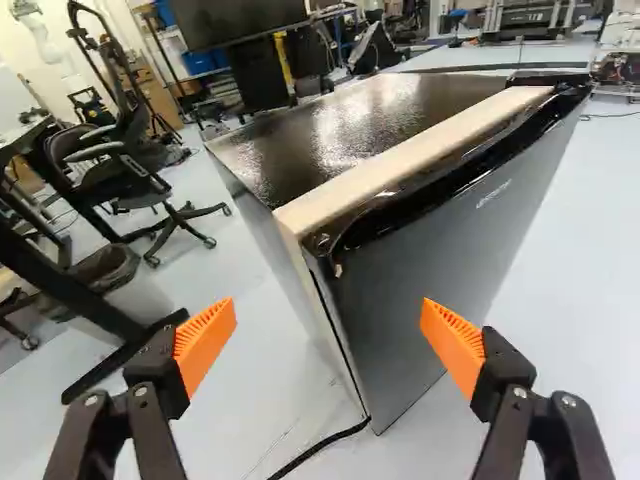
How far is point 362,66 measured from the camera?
4.347 m

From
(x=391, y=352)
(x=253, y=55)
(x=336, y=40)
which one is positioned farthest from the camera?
(x=336, y=40)

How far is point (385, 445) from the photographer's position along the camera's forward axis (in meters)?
0.676

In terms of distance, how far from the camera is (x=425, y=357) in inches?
20.28

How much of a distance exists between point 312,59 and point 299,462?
437.4cm

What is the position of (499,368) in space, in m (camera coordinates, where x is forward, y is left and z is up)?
(0.112, -0.081, -0.056)

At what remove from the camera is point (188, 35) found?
89.93 inches

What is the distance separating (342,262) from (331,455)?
29.63 inches

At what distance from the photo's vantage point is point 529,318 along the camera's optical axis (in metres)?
0.860

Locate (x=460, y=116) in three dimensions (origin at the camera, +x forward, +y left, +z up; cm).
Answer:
(30.2, -16.8, 17.2)

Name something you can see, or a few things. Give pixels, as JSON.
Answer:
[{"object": "black cable", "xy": [319, 445]}]

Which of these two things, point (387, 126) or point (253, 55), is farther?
point (253, 55)

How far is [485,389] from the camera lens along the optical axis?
0.111 meters

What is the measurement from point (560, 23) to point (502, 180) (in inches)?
230.06

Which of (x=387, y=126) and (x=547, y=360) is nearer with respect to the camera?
(x=387, y=126)

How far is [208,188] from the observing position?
2.138 metres

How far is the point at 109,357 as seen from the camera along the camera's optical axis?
985mm

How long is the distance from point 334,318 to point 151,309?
1.131 meters
